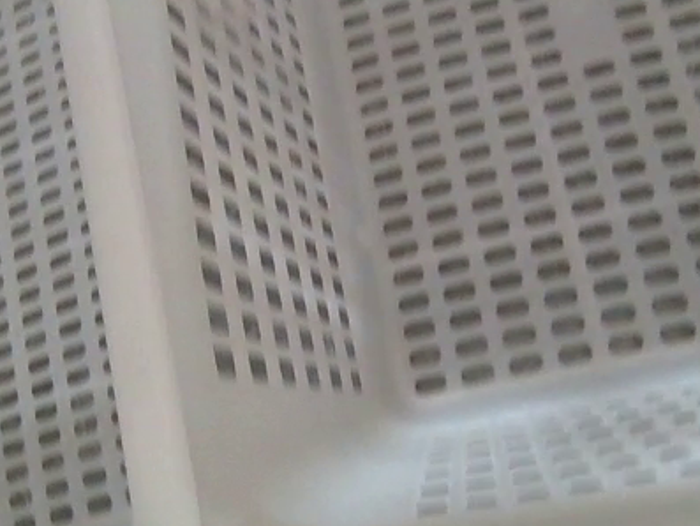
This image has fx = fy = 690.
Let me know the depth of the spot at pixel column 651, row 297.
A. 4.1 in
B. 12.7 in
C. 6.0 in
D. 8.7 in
D. 8.7 in
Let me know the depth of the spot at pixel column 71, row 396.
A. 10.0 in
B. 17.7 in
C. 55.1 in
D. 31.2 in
A. 10.0 in
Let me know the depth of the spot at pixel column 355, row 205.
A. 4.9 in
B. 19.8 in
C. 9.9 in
C. 9.9 in
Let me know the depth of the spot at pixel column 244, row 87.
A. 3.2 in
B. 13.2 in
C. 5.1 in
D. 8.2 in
D. 8.2 in
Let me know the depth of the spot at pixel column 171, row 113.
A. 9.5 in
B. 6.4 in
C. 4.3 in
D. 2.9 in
B. 6.4 in
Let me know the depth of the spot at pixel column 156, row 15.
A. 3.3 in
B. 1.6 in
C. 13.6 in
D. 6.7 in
D. 6.7 in
